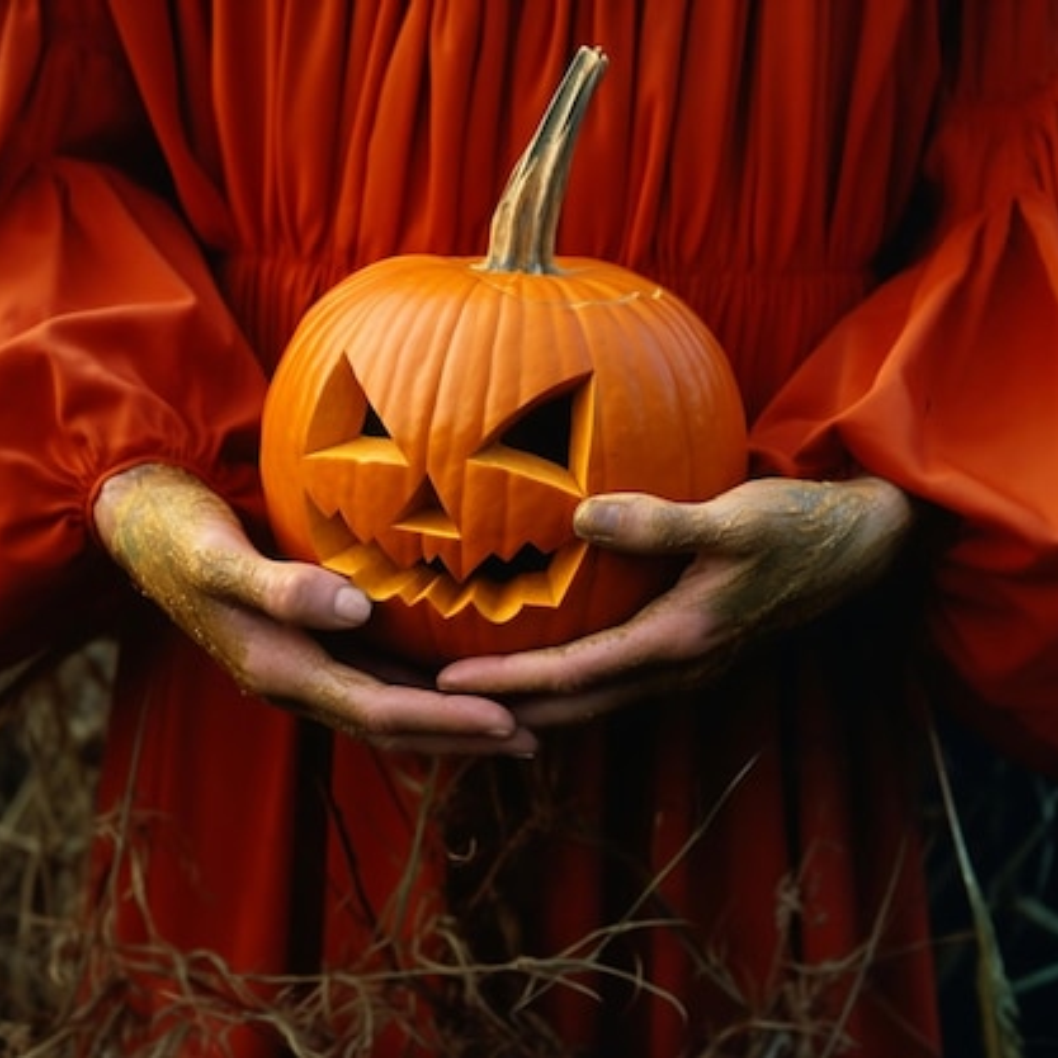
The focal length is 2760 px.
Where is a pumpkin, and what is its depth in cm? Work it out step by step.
Position in the image: (496, 424)
Opposite edges: (369, 633), (602, 54)
Size in the image = √((602 − 369)² + (633 − 54)²) = 624 px
Actual size ≈ 22.0 cm
Distance from the camera = focal length × actual size ÷ size in the image = 2760 × 22.0 ÷ 624 = 97.3 cm
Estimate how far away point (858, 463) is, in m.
1.027
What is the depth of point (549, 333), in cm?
96.7
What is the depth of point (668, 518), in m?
0.944
